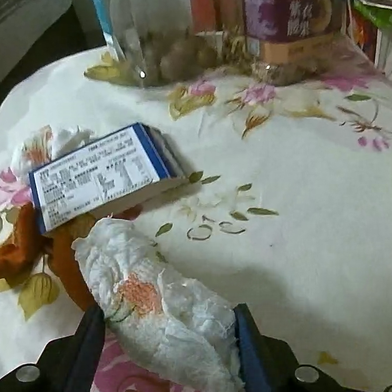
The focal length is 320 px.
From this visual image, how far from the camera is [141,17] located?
0.854ft

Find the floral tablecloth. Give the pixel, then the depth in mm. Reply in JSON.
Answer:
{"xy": [327, 215], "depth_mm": 189}

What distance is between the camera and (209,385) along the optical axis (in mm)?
91

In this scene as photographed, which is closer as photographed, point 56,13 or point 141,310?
point 141,310

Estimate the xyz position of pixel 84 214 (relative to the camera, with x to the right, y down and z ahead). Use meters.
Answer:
(-0.069, 0.010, 0.193)

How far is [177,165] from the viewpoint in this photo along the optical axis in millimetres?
225

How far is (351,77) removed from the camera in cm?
29.3

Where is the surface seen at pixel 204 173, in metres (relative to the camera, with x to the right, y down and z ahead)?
(0.006, -0.016, 0.224)

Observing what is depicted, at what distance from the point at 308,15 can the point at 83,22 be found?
99.3cm

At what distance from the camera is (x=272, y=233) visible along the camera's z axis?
18.7 centimetres

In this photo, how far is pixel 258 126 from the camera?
0.809 feet

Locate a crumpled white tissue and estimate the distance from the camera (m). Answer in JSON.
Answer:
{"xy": [163, 310], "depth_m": 0.100}

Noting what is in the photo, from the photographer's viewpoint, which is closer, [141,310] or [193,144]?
[141,310]

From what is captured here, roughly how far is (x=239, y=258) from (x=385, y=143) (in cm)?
15.7

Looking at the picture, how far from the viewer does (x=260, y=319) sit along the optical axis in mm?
154

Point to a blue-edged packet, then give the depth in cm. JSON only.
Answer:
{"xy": [102, 176], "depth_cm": 20.7}

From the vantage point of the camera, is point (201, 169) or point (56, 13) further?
point (56, 13)

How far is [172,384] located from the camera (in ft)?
0.450

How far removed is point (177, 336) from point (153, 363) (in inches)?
0.52

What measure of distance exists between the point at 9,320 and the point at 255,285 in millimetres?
151
